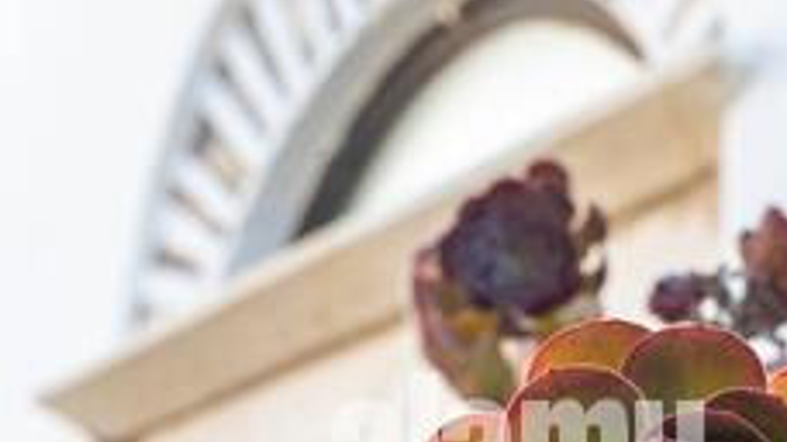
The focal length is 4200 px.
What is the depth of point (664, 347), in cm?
120.7
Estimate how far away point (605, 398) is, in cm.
120.4
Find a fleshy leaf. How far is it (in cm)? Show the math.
Position in the image: (692, 364)
Endpoints: (626, 364), (761, 364)
Apparent span = 761 - 626 = 135 px
Actual span ≈ 3.9 cm
Distance from the camera = focal length · actual span / apparent span = 4200 · 3.9 / 135 = 121.3 cm
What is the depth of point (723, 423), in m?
1.173
